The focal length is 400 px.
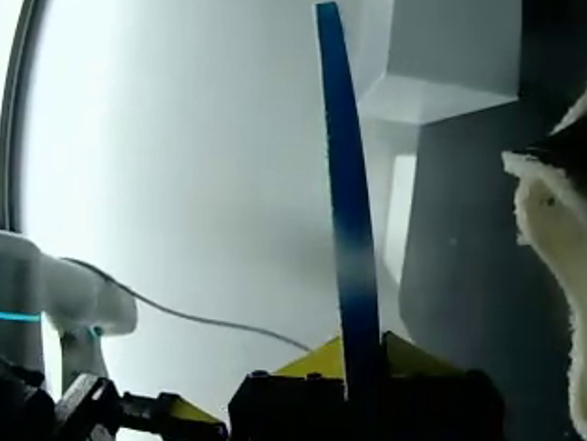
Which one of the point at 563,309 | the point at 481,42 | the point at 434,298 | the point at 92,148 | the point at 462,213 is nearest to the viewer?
the point at 563,309

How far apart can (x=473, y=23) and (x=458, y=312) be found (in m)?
0.344

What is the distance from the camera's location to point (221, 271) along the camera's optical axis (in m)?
1.653

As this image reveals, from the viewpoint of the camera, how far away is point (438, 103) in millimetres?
450

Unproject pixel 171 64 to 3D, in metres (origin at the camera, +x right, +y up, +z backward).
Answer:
(-0.548, 0.650, -1.549)

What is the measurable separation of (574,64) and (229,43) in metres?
1.505

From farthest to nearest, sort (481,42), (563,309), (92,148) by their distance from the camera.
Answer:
(92,148) > (481,42) > (563,309)

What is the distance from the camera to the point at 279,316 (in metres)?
1.666

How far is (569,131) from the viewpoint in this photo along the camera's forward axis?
0.107 meters

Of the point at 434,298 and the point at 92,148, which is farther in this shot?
the point at 92,148

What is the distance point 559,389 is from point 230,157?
148.3cm

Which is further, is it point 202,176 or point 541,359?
point 202,176

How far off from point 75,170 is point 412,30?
174.7cm

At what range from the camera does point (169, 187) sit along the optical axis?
1622mm

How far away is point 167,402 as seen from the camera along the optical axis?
0.215m

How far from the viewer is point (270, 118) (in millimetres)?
1556

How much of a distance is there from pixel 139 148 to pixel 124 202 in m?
0.246

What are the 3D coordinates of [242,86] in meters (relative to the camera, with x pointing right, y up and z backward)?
(-0.223, 0.538, -1.543)

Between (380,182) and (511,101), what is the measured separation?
126.6 centimetres

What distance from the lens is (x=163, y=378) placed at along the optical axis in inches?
69.05

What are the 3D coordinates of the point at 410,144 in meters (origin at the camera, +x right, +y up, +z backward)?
(0.479, 0.314, -1.563)

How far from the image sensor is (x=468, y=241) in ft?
1.475
